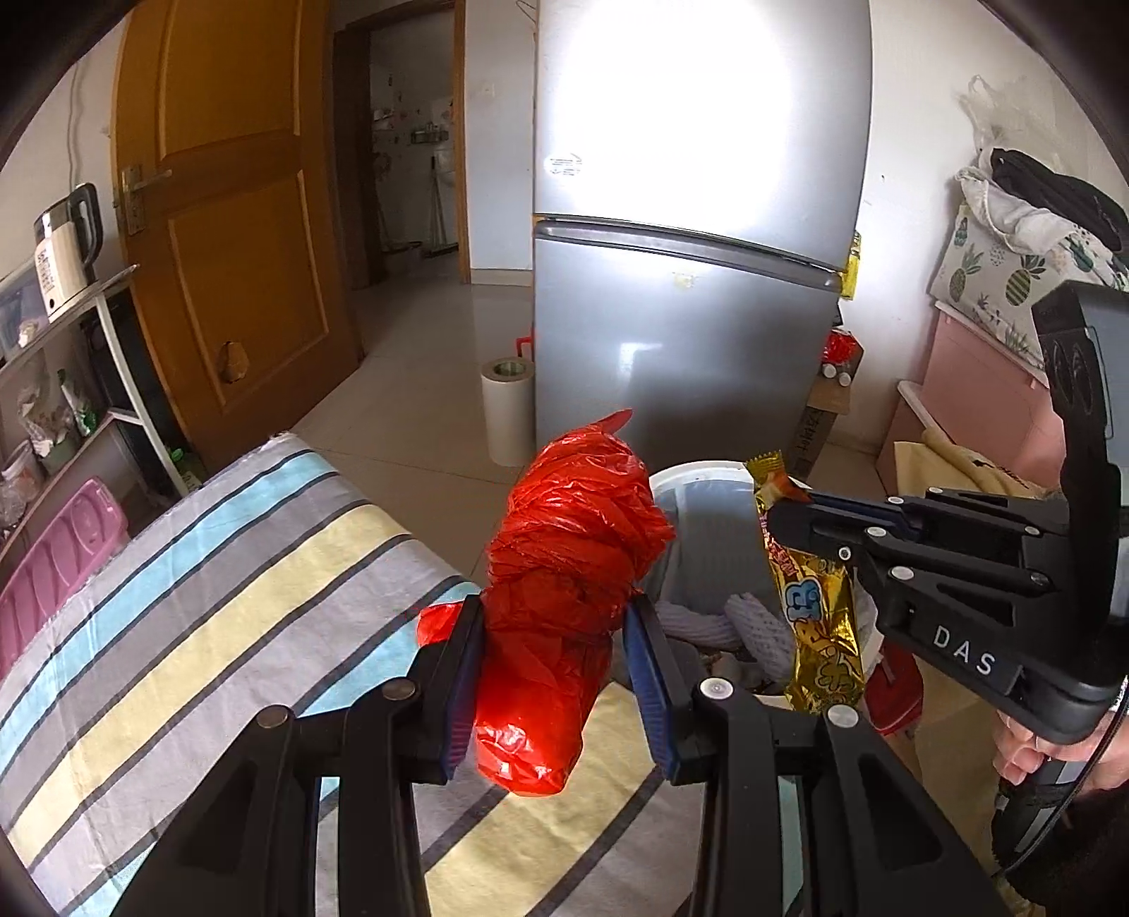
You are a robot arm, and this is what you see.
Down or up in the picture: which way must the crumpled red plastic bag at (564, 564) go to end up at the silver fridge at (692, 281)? up
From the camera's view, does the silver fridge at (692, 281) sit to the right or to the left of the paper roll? right
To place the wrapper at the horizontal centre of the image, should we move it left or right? left
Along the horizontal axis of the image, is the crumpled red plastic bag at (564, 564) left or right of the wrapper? left
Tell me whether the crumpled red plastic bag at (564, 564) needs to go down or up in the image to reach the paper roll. up
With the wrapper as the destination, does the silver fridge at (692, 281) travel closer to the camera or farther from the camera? closer
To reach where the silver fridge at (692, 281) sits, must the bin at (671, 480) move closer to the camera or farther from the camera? farther
